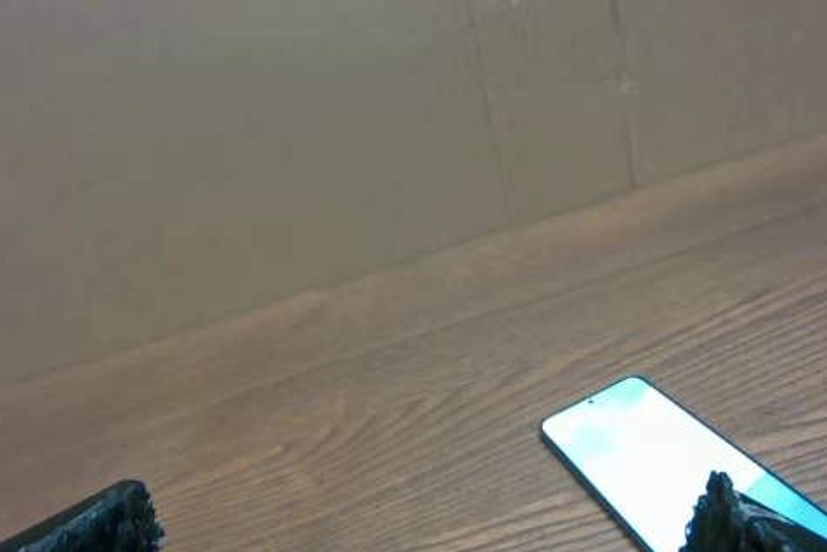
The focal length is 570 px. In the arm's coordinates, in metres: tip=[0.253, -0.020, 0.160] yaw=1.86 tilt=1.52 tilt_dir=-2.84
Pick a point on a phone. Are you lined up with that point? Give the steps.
Phone: pixel (642, 452)
Spot straight below the gripper: below the image
Offset right in the image ≈ 0.077 m
Offset up in the image ≈ 0.165 m
Image right, in the arm's axes = (cos(yaw), sin(yaw)) = (cos(1.86), sin(1.86)) = (-0.285, 0.958)
Image up, in the arm's axes = (-sin(yaw), cos(yaw)) = (-0.958, -0.285)
Move = offset right × image right + offset up × image up = 0.077 × (-0.285, 0.958) + 0.165 × (-0.958, -0.285) = (-0.180, 0.027) m
Target = tip + move = (0.253, -0.020) + (-0.180, 0.027) = (0.073, 0.007) m
Distance to move = √((-0.180)² + 0.027²) = 0.182 m
Lined up (within 0.02 m)? 0.182 ≥ 0.02, so no
